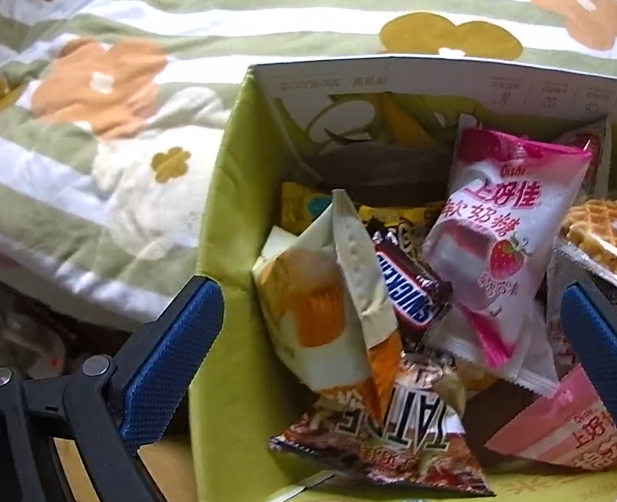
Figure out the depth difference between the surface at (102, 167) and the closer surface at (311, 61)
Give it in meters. 0.354 metres
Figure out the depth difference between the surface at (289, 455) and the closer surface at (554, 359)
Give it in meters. 0.036 metres
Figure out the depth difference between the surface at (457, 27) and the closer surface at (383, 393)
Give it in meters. 0.453 metres
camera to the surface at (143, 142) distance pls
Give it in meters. 0.601 metres
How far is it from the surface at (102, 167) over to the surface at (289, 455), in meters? 0.530 metres
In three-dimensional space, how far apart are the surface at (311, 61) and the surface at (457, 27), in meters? 0.583 metres
